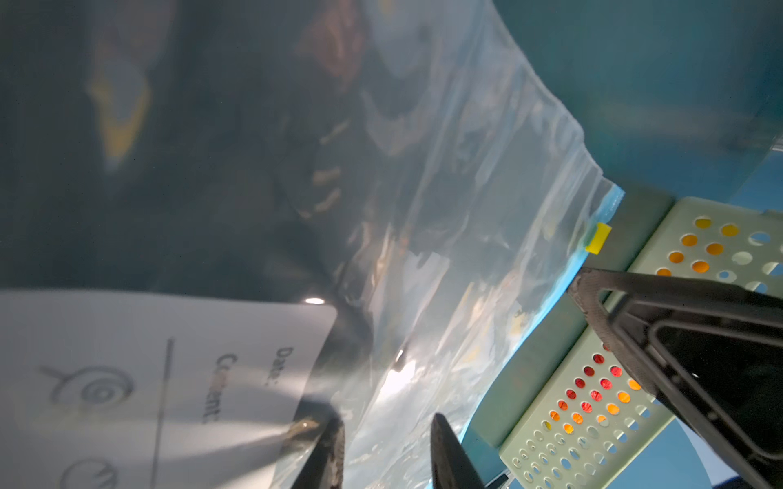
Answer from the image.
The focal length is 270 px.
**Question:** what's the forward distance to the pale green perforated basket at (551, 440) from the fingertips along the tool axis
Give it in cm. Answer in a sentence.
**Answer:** Looking down the gripper's axis, the fingertips are behind the pale green perforated basket at (551, 440) by 11.3 centimeters.

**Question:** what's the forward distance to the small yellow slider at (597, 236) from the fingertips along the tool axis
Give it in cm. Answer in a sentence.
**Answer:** Looking down the gripper's axis, the fingertips are behind the small yellow slider at (597, 236) by 5.2 centimeters.

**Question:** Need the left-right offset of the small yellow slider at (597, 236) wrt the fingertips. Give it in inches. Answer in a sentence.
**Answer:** Compared with the fingertips, the small yellow slider at (597, 236) sits off to the side by 3.7 inches to the right.

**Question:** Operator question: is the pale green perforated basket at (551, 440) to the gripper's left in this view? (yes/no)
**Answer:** no

